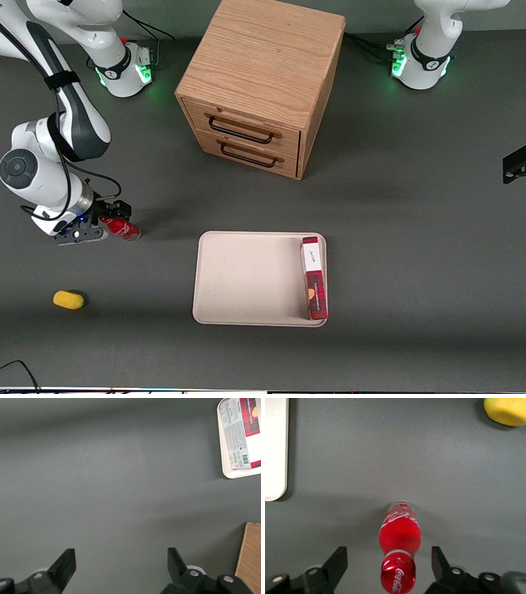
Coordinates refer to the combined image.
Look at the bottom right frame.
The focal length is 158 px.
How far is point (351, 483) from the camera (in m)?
0.290
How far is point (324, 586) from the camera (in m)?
0.077
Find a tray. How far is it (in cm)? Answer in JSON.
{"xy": [275, 447], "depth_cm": 27.8}
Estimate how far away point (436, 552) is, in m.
0.124
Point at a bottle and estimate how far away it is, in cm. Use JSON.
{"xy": [399, 538], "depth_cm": 15.3}
